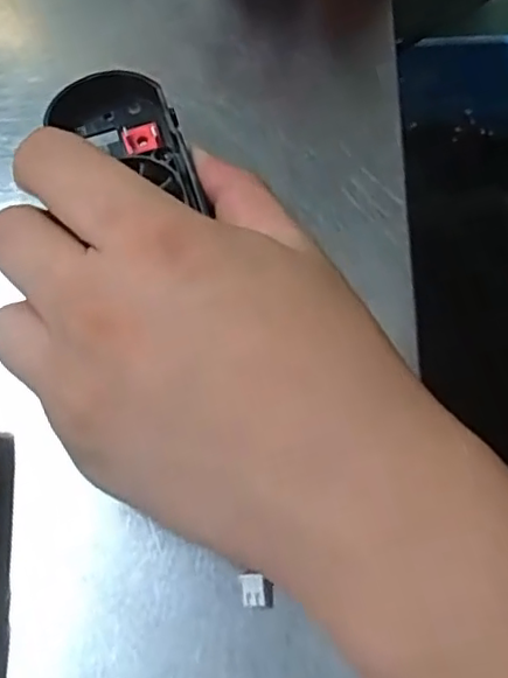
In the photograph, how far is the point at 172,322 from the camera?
0.540 ft

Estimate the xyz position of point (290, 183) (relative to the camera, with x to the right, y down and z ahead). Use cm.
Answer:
(1.4, -6.2, 26.9)

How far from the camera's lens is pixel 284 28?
30.4 centimetres

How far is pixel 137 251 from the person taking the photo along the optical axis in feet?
0.55

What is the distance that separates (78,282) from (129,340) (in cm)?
2.1

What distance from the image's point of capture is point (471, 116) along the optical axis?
1061 mm

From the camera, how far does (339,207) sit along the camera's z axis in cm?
26.3

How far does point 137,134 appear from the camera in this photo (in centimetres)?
23.7

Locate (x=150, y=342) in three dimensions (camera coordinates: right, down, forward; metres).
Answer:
(-0.025, 0.000, 0.164)

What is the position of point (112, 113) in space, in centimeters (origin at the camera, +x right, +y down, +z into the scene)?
(-5.3, -8.5, 24.6)

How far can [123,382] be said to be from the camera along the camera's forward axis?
0.17m

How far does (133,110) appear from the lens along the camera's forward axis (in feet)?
0.81

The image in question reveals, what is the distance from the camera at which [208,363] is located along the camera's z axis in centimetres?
16.5
